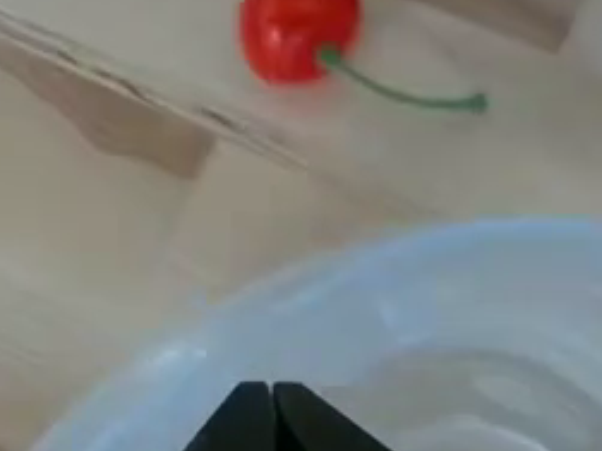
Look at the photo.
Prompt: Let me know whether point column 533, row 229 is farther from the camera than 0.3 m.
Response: nope

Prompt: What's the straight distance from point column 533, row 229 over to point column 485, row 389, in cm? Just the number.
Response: 3.3

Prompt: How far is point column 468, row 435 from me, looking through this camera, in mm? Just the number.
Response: 152

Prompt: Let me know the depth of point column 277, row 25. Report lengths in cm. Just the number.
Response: 16.1

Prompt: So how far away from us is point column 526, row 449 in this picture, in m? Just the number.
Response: 0.151

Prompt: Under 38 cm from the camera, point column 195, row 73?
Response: yep

